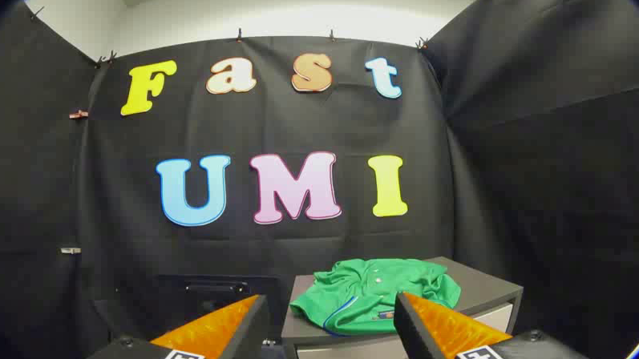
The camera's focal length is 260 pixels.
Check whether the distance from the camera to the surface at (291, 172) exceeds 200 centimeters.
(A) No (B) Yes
(A) No
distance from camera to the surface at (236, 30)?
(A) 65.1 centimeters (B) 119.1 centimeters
(B) 119.1 centimeters
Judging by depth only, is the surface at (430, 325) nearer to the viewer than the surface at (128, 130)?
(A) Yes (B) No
(A) Yes
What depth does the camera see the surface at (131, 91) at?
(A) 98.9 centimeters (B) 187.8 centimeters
(A) 98.9 centimeters
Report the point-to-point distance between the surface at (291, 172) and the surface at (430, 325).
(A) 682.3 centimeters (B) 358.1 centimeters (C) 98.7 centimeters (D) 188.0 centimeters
(C) 98.7 centimeters
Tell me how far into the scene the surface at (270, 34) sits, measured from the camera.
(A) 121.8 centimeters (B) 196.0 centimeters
(A) 121.8 centimeters
